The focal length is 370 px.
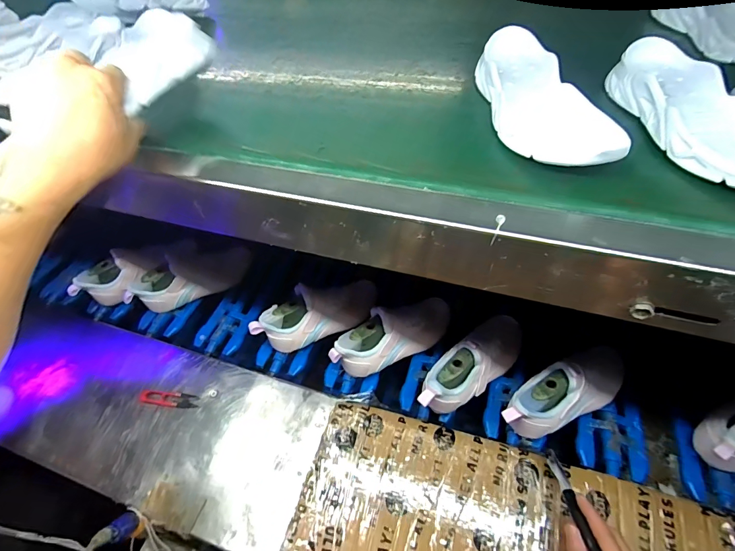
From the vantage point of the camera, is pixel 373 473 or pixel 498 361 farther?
pixel 498 361

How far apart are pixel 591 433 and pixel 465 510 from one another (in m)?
0.246

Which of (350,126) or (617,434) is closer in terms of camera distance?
(350,126)

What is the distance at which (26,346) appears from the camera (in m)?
0.707

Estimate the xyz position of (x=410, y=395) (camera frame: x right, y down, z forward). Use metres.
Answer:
(0.073, 0.204, 0.634)

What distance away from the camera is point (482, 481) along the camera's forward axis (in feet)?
1.672

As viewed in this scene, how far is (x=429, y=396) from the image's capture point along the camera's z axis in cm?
55.2

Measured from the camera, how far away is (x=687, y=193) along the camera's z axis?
31.2 cm

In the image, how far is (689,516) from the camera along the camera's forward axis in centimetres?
46.7

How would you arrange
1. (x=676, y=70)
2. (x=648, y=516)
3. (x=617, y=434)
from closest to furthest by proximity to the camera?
1. (x=676, y=70)
2. (x=648, y=516)
3. (x=617, y=434)

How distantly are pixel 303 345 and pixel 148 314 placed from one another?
0.348m

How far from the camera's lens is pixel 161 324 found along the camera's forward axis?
75.6cm

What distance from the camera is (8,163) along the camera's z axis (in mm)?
283

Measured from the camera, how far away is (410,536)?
0.480m

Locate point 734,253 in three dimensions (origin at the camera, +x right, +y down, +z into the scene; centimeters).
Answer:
(26.1, -1.6, 26.5)

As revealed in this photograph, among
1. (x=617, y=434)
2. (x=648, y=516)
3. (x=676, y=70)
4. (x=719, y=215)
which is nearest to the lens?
(x=719, y=215)

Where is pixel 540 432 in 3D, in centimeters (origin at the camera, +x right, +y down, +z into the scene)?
(25.7, 23.3, 55.1)

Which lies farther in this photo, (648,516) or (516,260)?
(648,516)

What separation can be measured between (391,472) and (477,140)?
0.447m

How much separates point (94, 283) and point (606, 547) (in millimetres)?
911

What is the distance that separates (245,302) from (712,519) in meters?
0.796

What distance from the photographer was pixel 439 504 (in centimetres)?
49.9
